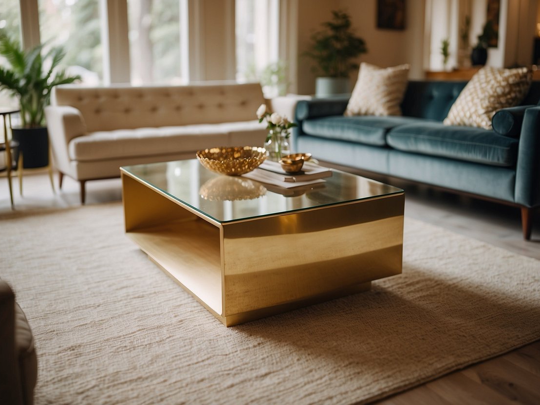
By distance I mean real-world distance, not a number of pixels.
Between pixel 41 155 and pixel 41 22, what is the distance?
1.37m

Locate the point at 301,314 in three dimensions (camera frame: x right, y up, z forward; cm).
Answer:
(12, -43, 206)

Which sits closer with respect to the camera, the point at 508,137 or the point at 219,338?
the point at 219,338

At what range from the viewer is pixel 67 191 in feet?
13.6

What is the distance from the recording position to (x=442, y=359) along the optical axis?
1.73 metres

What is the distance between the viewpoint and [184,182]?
99.7 inches

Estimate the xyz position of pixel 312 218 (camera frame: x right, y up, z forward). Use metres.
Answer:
(0.16, -0.06, 2.02)

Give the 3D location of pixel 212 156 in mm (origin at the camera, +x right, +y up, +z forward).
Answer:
(-285, 226, 2663)

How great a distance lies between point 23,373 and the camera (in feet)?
4.01

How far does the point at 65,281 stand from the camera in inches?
93.9

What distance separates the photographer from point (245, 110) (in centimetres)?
496

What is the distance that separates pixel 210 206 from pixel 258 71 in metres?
4.45

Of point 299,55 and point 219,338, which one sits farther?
point 299,55

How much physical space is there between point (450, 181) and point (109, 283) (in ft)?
6.95

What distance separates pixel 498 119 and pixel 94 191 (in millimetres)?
2884

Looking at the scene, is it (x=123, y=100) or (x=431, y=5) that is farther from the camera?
(x=431, y=5)

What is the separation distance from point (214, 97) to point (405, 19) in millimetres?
3558

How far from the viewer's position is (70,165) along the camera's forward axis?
3.75m

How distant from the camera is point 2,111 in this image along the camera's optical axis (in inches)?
140

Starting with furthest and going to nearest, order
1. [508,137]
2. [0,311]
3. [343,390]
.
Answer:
[508,137], [343,390], [0,311]

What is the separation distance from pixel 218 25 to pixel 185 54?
0.48 m

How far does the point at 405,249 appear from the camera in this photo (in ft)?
9.15

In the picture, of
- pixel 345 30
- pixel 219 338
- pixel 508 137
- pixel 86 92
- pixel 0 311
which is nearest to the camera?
pixel 0 311
